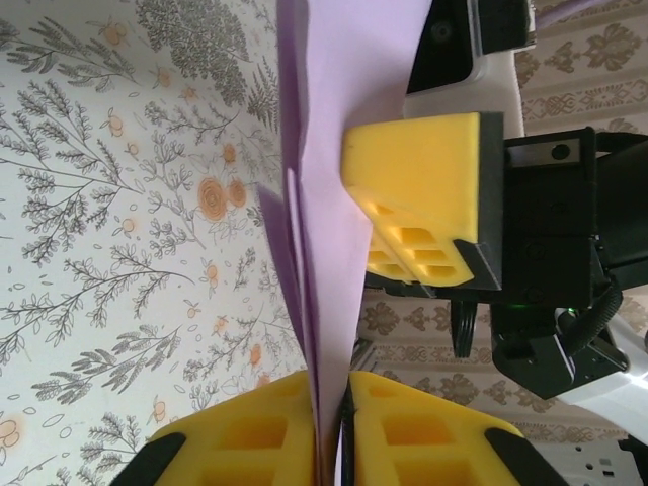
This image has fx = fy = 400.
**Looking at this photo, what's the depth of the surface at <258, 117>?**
44.2 centimeters

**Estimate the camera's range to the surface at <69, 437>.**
22.2 centimeters

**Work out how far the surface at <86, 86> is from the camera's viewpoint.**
24.7 centimeters

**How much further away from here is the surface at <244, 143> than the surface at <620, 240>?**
22.1 centimeters

